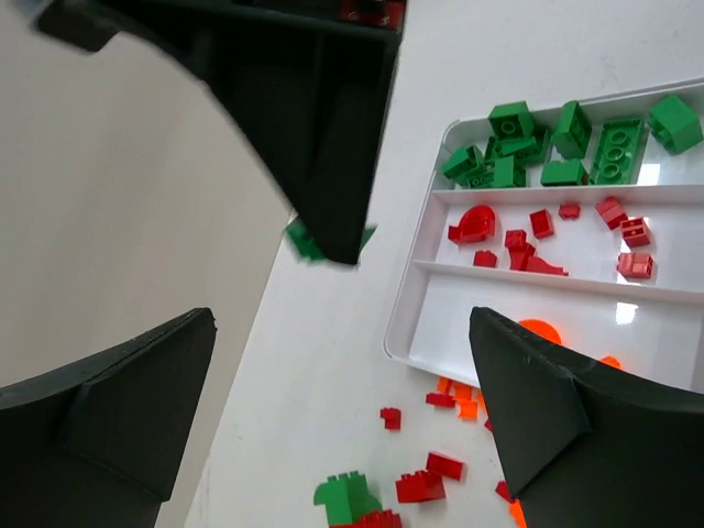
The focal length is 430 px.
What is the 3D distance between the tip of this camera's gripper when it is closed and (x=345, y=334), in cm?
40.1

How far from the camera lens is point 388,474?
1.428 ft

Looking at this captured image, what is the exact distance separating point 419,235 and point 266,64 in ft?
1.11

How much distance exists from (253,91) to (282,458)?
0.51 metres

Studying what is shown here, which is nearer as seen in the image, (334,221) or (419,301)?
(334,221)

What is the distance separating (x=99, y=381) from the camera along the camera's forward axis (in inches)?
3.38

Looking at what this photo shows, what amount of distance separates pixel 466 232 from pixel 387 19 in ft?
1.09

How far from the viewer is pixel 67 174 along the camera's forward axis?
49.6 centimetres

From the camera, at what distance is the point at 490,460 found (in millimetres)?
372

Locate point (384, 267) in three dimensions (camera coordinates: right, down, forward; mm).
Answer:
(37, -3, 539)

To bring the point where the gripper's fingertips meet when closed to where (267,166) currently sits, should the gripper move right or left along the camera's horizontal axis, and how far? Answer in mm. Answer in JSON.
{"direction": "left", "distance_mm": 24}

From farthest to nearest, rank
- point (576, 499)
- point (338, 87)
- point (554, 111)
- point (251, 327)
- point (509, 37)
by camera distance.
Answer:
1. point (251, 327)
2. point (509, 37)
3. point (554, 111)
4. point (338, 87)
5. point (576, 499)

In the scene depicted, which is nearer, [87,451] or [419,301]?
[87,451]

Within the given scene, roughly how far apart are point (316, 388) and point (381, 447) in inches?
5.03

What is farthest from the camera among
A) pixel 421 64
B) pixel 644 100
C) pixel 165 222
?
pixel 421 64

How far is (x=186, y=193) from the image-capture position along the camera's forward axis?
596 millimetres

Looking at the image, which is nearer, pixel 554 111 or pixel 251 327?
pixel 554 111

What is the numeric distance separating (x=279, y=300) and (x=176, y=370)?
548 millimetres

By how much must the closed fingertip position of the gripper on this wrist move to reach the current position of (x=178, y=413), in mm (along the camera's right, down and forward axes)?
(-45, 25, -26)

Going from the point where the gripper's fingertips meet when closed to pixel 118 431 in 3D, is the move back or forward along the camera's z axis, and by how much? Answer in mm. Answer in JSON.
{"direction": "back", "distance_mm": 57}

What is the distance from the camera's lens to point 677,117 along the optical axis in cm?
32.6

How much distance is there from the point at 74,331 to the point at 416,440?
1.377 feet

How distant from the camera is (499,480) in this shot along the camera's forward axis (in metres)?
0.36

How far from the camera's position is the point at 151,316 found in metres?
0.58

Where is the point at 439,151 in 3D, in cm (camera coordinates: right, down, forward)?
(9.3, -13.1, 47.3)

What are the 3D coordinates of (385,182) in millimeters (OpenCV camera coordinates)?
(42, -121, 593)

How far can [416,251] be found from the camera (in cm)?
46.1
